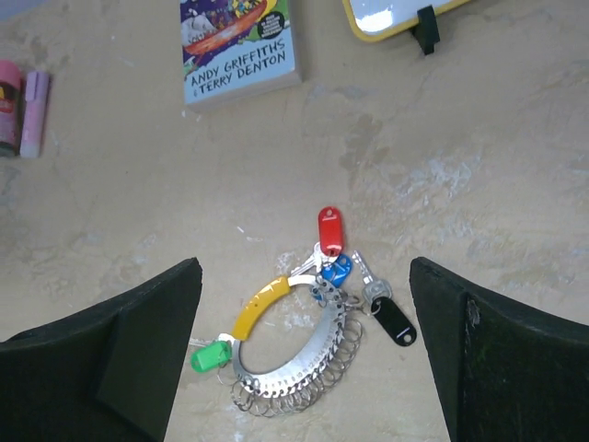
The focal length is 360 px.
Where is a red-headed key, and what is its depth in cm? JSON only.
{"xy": [329, 216], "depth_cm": 34.5}
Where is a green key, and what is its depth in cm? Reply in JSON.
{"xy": [215, 354], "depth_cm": 35.7}
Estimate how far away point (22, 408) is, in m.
0.059
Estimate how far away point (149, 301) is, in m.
0.100
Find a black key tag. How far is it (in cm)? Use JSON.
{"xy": [385, 310], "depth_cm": 32.1}
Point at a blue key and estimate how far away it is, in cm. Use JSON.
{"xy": [336, 272], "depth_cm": 33.8}
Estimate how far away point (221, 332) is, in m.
0.366
